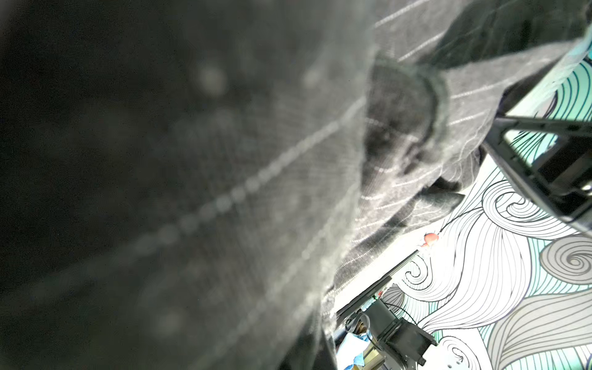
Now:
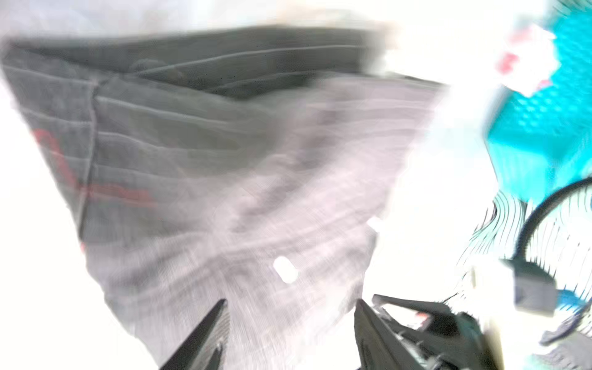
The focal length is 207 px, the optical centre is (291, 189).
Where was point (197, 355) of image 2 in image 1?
moved
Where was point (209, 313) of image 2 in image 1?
moved
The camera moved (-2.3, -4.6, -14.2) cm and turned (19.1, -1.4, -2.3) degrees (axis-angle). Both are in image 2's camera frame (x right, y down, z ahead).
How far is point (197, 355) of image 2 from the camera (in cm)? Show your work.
In image 1: it moved, so can't triangulate
Estimated depth ≈ 6.3 cm
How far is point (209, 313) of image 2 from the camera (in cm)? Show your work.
In image 1: it moved, so can't triangulate
Estimated depth ≈ 8.2 cm
